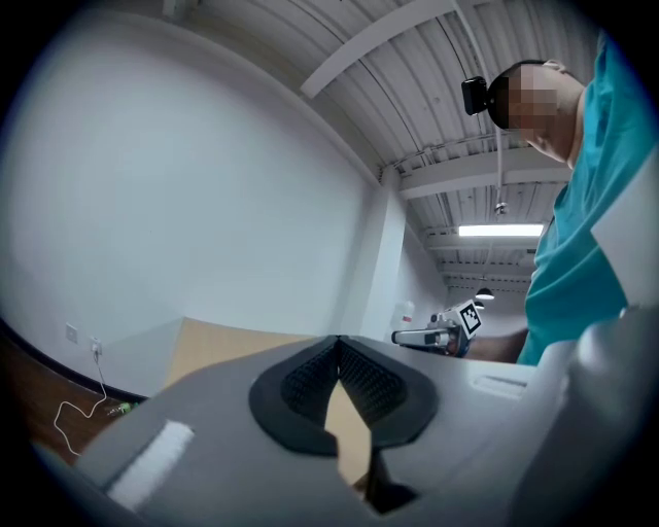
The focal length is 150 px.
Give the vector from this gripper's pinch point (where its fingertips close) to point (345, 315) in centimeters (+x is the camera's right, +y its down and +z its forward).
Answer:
(12.2, 42.0, 126.5)

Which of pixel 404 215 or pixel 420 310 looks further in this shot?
pixel 420 310

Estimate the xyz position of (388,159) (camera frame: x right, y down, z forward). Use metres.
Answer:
(0.666, -1.219, 1.543)

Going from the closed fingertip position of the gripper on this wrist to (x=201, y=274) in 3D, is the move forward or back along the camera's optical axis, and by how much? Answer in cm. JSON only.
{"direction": "forward", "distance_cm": 57.3}

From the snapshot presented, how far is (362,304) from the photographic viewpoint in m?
1.301

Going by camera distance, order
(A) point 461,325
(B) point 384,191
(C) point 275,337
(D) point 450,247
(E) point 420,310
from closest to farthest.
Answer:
(A) point 461,325 → (C) point 275,337 → (B) point 384,191 → (D) point 450,247 → (E) point 420,310

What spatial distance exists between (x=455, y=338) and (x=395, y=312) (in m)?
1.671

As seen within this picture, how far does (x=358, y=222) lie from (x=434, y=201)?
1.395m

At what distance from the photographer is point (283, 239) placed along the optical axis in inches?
39.16

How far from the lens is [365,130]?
1.276 meters

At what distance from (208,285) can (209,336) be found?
28.8 cm

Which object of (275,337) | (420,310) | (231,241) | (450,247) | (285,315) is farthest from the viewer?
(420,310)

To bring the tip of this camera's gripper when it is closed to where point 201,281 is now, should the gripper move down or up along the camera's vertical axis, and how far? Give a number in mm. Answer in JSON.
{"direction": "down", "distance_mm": 41}

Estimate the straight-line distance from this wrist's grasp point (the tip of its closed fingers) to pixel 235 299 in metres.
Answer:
0.909

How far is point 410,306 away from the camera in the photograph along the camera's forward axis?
1.660 m

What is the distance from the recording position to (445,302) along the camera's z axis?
458.8 cm

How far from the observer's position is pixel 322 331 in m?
1.248

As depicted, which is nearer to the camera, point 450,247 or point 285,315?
point 285,315

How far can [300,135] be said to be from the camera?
1002 millimetres

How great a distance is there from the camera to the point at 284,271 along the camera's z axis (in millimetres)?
1011

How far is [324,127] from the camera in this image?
105.8cm

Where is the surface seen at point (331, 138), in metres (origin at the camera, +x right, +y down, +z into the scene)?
(-0.001, -1.114, 1.158)

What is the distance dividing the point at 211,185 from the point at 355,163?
126.1 cm

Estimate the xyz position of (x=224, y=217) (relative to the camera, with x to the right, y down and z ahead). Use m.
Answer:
(-0.590, -0.258, 0.749)

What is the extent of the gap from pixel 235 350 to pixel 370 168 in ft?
6.098

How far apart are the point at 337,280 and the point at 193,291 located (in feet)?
3.384

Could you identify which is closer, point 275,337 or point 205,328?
point 205,328
